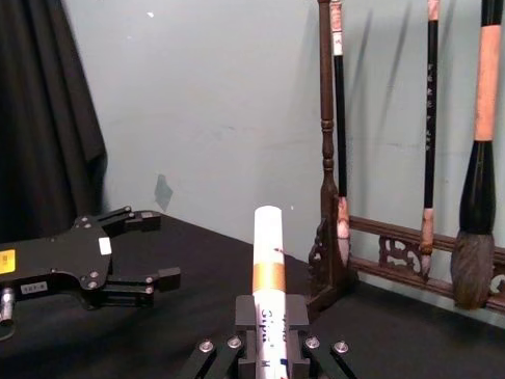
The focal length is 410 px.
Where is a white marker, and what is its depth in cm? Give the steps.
Position in the image: (268, 233)
Endpoints: (254, 298), (284, 297)
Span in pixels = √((284 - 254)² + (298 - 297)²) = 30 px
Actual span ≈ 1.2 cm
Distance = focal length × actual span / span in pixels = 410 × 1.2 / 30 = 16.4 cm
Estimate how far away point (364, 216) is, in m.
0.48
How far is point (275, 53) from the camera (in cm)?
52.8
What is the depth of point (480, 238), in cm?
31.1
